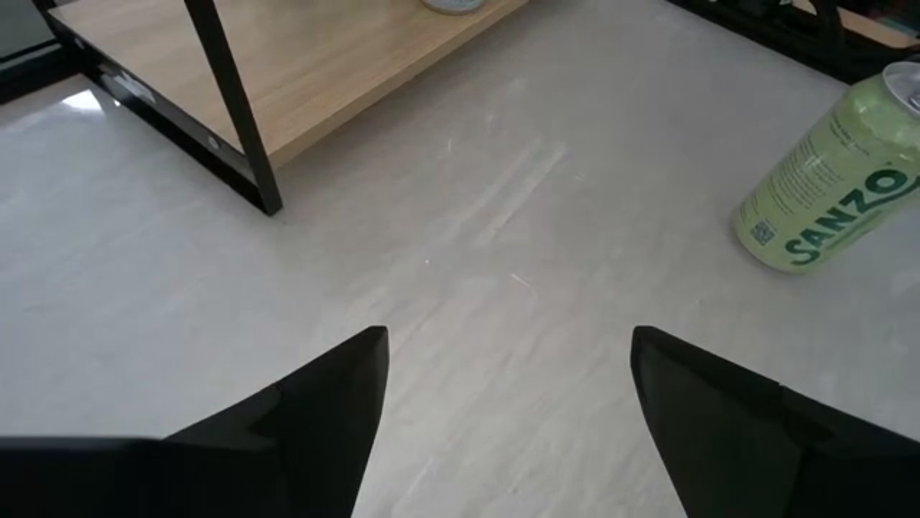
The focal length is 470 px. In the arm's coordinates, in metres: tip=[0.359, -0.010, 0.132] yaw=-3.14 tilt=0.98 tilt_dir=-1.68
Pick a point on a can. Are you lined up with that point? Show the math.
Can: at (844, 179)
Where the gripper would land, going straight down: (439, 469)
Gap right in the image: about 0.202 m
Gap up in the image: about 0.131 m
Image right, in the arm's axes = (cos(yaw), sin(yaw)) = (cos(-3.14), sin(-3.14)) = (-1.000, -0.002)
Image up, in the arm's axes = (-sin(yaw), cos(yaw)) = (0.002, -1.000)
Move = gap right * image right + gap up * image up = 0.202 * (-1.000, -0.002) + 0.131 * (0.002, -1.000) = (-0.202, -0.131) m
New position = tip + move = (0.359, -0.010) + (-0.202, -0.131) = (0.157, -0.141) m
Distance to move = sqrt((-0.202)^2 + (-0.131)^2) = 0.241 m
Lined up (within 0.02 m)? 0.241 >= 0.02, so no
